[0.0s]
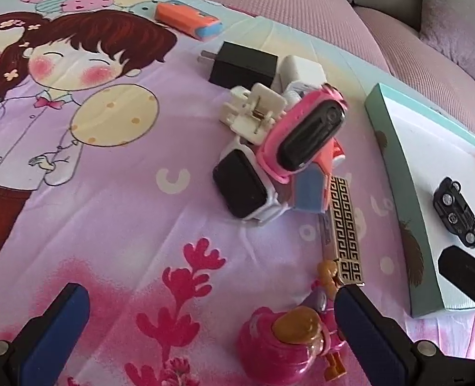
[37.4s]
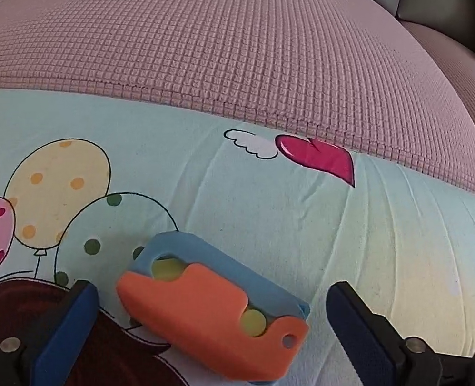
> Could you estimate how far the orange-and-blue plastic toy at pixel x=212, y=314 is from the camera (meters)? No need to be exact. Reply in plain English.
In camera coordinates, the orange-and-blue plastic toy at pixel x=212, y=314 has a depth of 0.10 m.
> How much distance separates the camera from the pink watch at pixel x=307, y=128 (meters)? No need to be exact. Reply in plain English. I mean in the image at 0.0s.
From the lens, the pink watch at pixel x=307, y=128 is about 0.14 m away.
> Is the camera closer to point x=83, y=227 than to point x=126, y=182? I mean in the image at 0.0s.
yes
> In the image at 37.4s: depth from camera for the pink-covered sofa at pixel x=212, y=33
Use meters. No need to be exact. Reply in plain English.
The camera sees the pink-covered sofa at pixel x=212, y=33 at a depth of 0.23 m.
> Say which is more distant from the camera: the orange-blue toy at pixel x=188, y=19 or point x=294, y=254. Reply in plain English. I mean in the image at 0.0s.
Between point x=294, y=254 and the orange-blue toy at pixel x=188, y=19, the one that lies farther from the camera is the orange-blue toy at pixel x=188, y=19.
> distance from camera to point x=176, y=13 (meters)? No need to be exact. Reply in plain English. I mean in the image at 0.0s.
The estimated depth of point x=176, y=13 from the camera is 0.26 m.
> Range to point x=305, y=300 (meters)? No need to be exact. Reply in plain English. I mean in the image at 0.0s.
Point x=305, y=300 sits 0.15 m from the camera.
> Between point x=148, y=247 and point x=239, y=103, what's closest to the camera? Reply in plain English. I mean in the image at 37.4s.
Weighing point x=148, y=247 against point x=239, y=103 for camera distance, the nearer is point x=148, y=247.
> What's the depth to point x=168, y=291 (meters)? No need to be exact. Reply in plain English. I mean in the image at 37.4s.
Point x=168, y=291 sits 0.10 m from the camera.
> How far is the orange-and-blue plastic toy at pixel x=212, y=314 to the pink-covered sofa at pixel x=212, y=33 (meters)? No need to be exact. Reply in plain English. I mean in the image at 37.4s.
As the crow flies, the orange-and-blue plastic toy at pixel x=212, y=314 to the pink-covered sofa at pixel x=212, y=33 is 0.23 m.
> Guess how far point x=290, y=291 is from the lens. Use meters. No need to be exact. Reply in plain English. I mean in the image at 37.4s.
Along the camera's viewing axis, point x=290, y=291 is 0.12 m out.
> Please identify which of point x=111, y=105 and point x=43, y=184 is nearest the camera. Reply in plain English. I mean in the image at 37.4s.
Measured from the camera, the closer of point x=111, y=105 and point x=43, y=184 is point x=43, y=184.
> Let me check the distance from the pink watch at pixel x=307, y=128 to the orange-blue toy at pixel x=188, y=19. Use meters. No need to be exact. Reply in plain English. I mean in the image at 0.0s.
The 3D distance between the pink watch at pixel x=307, y=128 and the orange-blue toy at pixel x=188, y=19 comes to 0.21 m.
